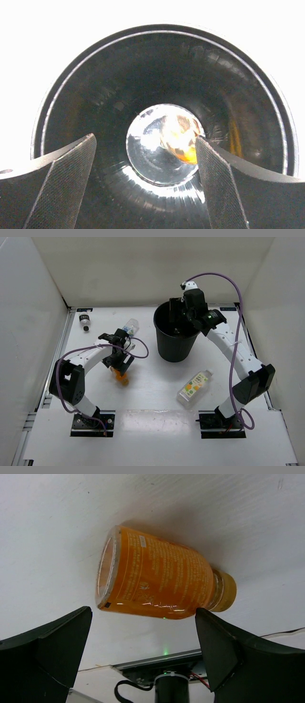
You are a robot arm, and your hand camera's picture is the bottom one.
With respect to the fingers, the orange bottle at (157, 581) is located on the right.
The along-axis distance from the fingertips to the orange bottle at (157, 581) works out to 0.006 m.
